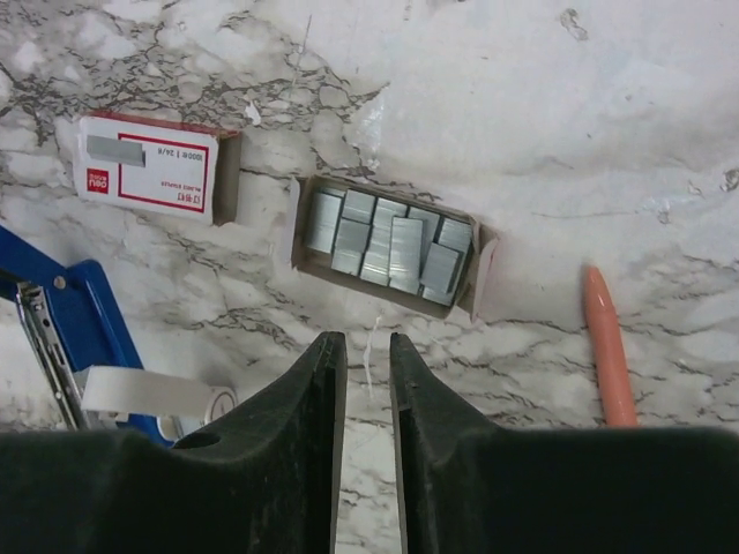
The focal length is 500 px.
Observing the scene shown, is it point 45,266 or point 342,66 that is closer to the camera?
point 342,66

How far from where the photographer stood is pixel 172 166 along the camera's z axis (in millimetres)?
208

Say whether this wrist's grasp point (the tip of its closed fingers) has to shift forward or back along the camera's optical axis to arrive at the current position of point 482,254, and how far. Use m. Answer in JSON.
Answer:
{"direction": "forward", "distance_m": 0.047}

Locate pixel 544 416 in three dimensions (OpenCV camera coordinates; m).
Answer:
(0.075, 0.060, 0.212)

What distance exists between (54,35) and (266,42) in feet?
0.330

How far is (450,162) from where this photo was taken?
19.6 centimetres

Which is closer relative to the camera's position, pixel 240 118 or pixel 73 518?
pixel 73 518

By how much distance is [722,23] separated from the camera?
164mm

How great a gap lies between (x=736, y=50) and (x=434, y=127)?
10.5 cm

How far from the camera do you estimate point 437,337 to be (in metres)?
0.215

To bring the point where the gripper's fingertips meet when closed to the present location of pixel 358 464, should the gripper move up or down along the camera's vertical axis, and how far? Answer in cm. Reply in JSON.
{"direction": "down", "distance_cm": 7.0}

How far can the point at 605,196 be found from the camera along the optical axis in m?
0.186

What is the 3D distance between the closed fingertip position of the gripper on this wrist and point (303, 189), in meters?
0.075

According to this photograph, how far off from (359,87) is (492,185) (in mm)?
65

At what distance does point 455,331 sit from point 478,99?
0.094 meters

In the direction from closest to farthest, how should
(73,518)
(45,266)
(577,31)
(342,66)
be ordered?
(73,518) < (577,31) < (342,66) < (45,266)

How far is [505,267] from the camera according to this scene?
20.1 cm

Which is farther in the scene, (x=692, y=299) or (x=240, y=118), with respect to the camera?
(x=240, y=118)

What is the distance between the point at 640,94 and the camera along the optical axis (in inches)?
6.87

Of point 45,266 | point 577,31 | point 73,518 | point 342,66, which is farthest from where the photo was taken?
point 45,266

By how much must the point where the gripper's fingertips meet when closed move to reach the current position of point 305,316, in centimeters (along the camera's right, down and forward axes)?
(-2.8, -0.2, 7.8)

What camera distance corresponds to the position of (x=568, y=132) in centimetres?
18.3

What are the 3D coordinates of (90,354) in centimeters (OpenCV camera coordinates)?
(-13.0, 3.6, 23.5)

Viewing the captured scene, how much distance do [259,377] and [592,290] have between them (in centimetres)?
15.4

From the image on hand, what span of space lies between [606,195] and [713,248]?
43 millimetres

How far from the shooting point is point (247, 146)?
215 mm

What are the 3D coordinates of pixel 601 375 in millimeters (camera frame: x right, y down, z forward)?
(92, 39, 196)
